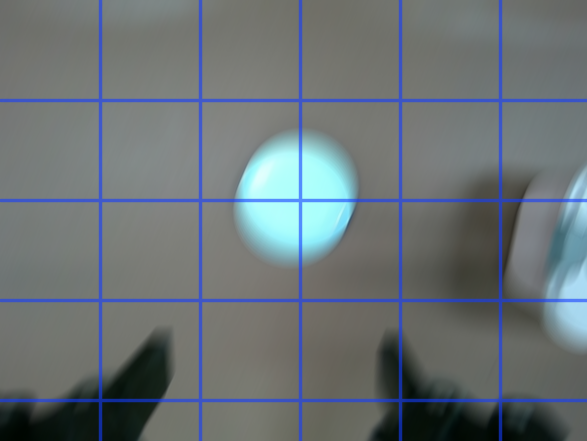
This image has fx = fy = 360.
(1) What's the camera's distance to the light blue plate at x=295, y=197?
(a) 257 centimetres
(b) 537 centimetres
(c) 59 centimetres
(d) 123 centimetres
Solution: c
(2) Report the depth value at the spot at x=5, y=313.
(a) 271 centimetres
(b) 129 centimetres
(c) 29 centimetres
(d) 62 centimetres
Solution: d
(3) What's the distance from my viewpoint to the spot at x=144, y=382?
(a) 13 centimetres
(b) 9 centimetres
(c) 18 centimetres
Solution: a
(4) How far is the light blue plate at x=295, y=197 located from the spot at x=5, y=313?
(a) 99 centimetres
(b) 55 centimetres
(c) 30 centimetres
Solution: b
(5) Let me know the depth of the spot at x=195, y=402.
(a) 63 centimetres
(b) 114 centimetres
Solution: a
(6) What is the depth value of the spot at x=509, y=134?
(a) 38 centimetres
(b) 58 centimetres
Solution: b
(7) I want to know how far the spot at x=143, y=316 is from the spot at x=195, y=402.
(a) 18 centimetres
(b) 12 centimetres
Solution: a
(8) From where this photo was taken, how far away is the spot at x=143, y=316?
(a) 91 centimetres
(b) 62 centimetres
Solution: b
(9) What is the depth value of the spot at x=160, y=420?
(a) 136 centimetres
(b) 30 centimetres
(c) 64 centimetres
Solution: c
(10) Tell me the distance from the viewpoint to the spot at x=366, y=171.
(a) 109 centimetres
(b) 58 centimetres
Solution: b
